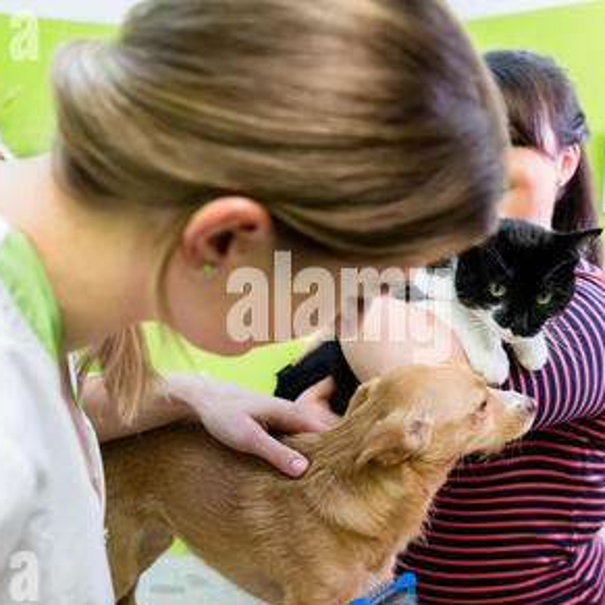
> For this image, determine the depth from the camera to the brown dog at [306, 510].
1.29 meters
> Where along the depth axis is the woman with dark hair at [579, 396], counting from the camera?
1.33 meters
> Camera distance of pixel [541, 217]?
1.39 meters
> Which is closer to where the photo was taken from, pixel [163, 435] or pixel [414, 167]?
Pixel [414, 167]
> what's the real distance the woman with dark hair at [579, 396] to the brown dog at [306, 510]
0.36 meters
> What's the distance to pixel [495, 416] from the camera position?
1.28 meters
